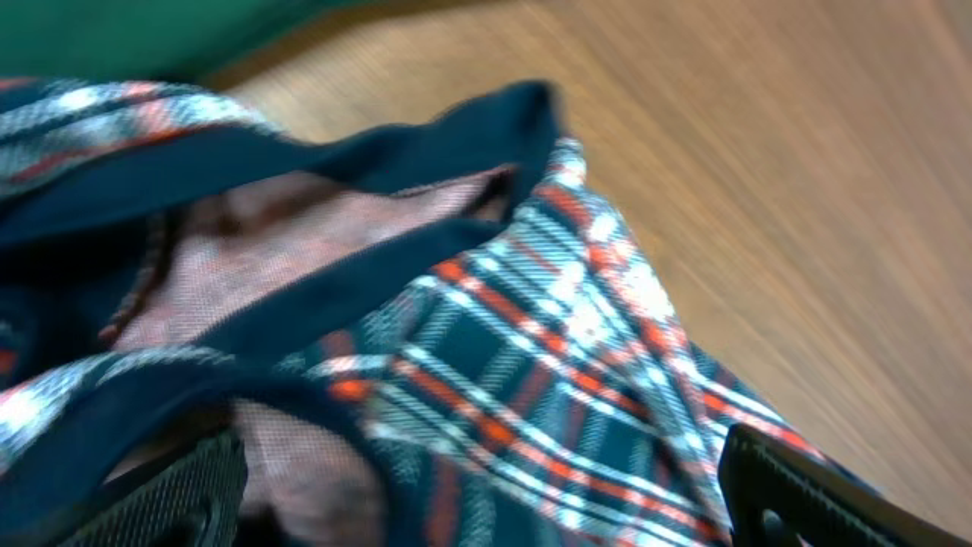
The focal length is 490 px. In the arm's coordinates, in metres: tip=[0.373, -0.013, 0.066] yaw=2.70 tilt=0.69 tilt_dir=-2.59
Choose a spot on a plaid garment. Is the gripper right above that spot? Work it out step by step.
Plaid garment: pixel (538, 400)
Spot straight below the gripper: (393, 398)
Offset right in the image: about 0.052 m
Offset up in the image: about -0.003 m
Image right, in the arm's axes = (cos(yaw), sin(yaw)) = (cos(2.70), sin(2.70)) = (-0.904, 0.427)
Image up, in the arm's axes = (-sin(yaw), cos(yaw)) = (-0.427, -0.904)
Move = offset right * image right + offset up * image up = 0.052 * (-0.904, 0.427) + (-0.003) * (-0.427, -0.904) = (-0.046, 0.025) m
Target = tip + move = (0.373, -0.013) + (-0.046, 0.025) = (0.327, 0.012) m
Distance to move = sqrt((-0.046)^2 + 0.025^2) = 0.052 m
Lined up (within 0.02 m)? 0.052 >= 0.02, so no
